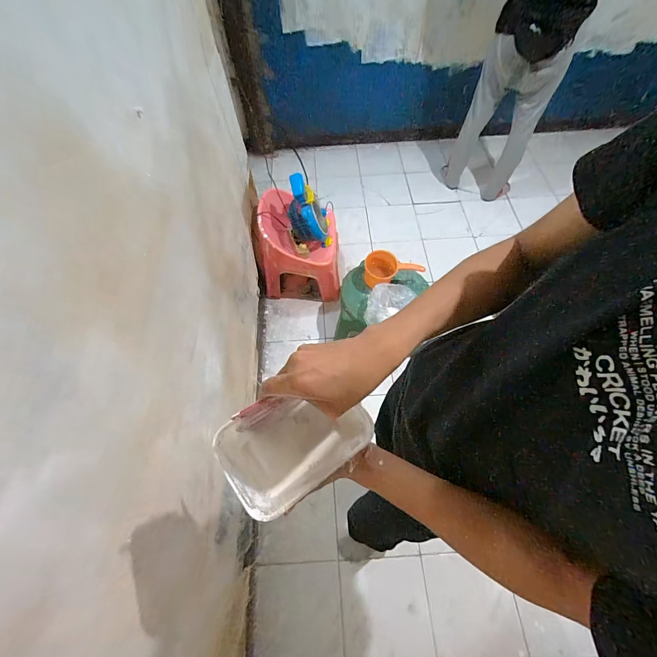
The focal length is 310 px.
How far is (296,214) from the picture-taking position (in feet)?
4.320

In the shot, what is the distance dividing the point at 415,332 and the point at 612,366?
0.154m

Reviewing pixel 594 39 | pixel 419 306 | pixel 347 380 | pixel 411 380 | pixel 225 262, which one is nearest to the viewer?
pixel 347 380

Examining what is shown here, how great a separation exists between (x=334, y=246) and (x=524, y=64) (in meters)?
1.277

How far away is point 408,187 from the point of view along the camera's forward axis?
2050 mm

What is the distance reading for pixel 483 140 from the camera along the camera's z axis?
213.9 centimetres

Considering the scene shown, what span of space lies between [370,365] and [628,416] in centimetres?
18.2

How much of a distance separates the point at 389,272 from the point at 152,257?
892 millimetres

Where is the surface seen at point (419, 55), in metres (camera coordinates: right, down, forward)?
(0.544, -1.624, 1.864)

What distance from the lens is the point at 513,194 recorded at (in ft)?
6.325

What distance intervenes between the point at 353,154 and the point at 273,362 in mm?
1659

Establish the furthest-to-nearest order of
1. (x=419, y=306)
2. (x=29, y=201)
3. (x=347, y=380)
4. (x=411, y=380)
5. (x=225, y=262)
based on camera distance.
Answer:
1. (x=225, y=262)
2. (x=29, y=201)
3. (x=411, y=380)
4. (x=419, y=306)
5. (x=347, y=380)

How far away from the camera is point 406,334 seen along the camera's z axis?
0.321 m

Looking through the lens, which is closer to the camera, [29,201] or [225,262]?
[29,201]

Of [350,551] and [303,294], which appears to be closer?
[350,551]

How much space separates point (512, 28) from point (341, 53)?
2.865ft

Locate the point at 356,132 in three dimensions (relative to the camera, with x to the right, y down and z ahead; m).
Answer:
(0.218, -1.510, 2.411)

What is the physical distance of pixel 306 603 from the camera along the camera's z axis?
3.532ft

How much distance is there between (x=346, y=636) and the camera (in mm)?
1047

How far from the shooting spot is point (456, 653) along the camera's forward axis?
101.1 cm

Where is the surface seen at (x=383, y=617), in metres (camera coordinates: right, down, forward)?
(0.188, 0.992, 1.076)

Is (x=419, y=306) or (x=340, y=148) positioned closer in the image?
(x=419, y=306)

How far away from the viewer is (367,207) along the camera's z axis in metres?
1.918
